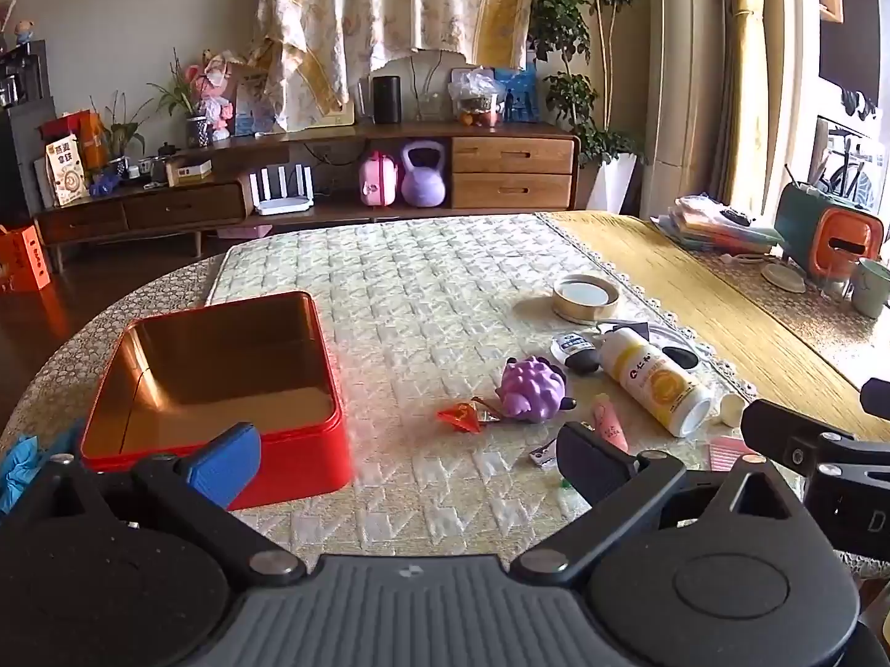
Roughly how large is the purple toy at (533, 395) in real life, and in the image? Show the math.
Actual size ≈ 4.7 cm
Edge pixels: (520, 362), (544, 420)
Size in pixels = √((544 - 520)² + (420 - 362)²) = 63 px
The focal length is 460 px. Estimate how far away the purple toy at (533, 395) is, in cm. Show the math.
Depth = focal length × actual size / size in pixels = 460 × 4.7 / 63 = 34.3 cm
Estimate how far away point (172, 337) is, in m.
0.39
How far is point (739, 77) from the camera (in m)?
1.24
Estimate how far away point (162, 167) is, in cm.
166.7
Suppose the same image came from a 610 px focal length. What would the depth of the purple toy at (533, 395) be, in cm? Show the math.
Depth = focal length × actual size / size in pixels = 610 × 4.7 / 63 = 45.5 cm
